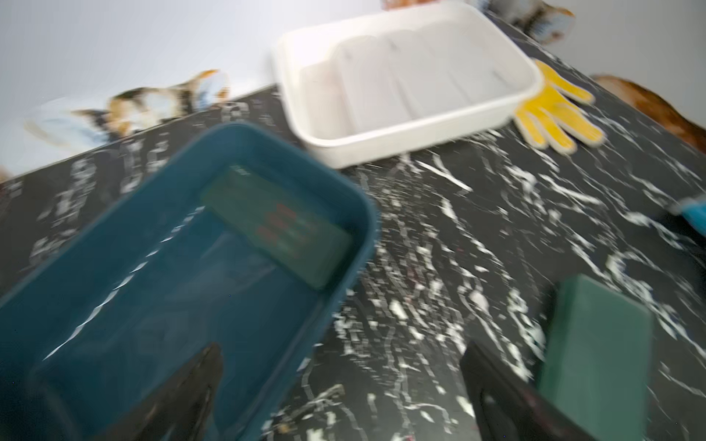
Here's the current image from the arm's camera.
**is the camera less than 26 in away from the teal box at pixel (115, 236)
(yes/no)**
yes

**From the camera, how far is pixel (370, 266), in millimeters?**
298 mm or so.

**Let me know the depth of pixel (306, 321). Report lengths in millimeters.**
Close to 270 mm.

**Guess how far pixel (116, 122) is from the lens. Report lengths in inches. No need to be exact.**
Depth: 16 in.

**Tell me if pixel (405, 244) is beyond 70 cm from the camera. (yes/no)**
no

